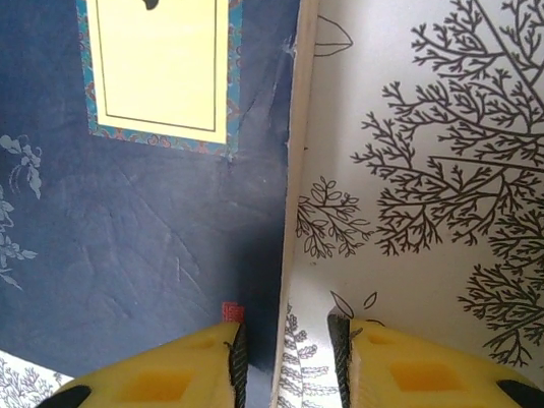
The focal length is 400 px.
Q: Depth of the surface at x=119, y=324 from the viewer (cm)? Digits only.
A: 11
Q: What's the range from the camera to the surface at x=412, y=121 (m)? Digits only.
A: 0.07
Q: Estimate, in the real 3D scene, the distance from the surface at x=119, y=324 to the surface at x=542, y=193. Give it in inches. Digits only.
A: 4
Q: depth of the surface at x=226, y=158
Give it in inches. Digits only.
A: 3
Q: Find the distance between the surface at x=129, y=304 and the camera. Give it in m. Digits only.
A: 0.10
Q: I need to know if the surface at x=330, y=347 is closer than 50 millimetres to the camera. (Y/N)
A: N
